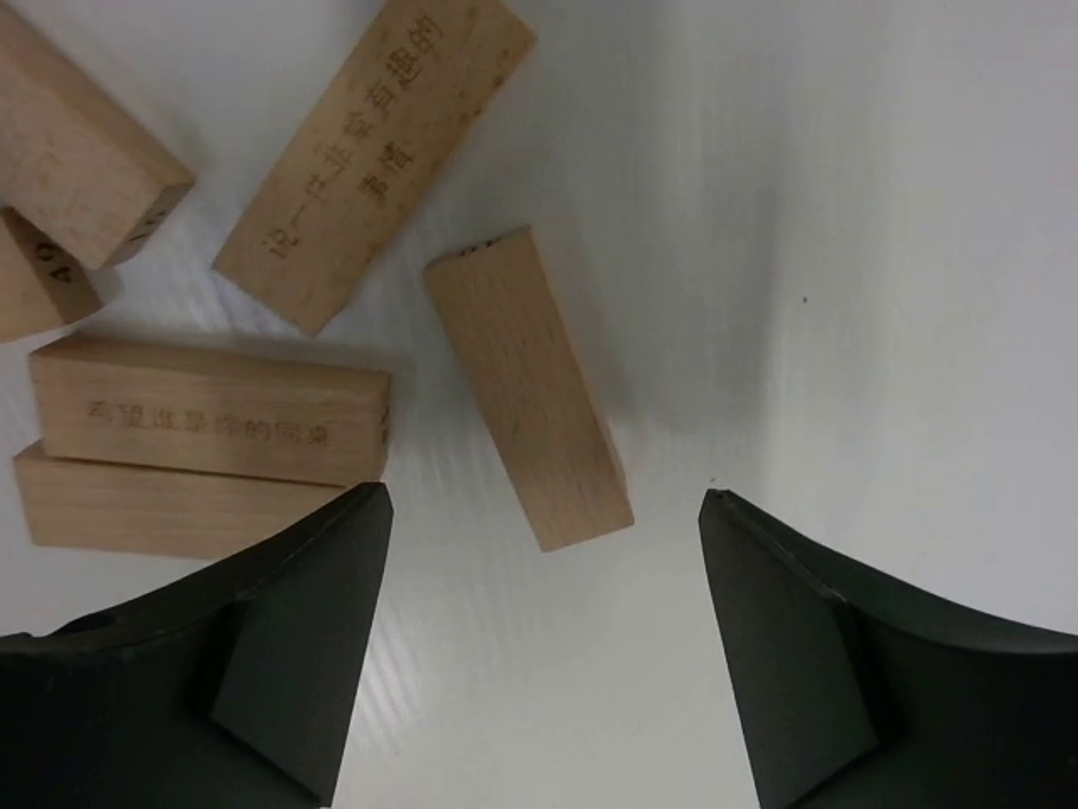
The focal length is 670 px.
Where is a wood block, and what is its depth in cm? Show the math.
Position in the image: (428, 66)
Edge pixels: (317, 105), (429, 186)
Span in the image = √((429 − 317)² + (186 − 105)²) = 138 px
True span ≈ 2.4 cm
Depth = focal length × true span / span in the image = 670 × 2.4 / 138 = 11.7 cm
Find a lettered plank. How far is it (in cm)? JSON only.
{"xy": [103, 506], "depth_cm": 15.2}
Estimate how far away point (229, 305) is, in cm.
14.9
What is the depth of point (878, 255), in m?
0.150
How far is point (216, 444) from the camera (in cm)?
14.7
